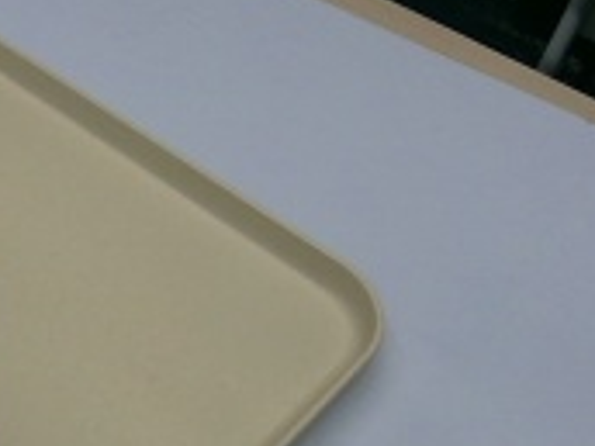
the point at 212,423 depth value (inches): 9.1
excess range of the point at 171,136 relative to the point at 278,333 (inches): 3.3
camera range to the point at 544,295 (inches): 12.8
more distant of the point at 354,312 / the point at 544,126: point at 544,126
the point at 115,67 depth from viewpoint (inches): 15.2
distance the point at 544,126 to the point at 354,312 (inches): 8.6
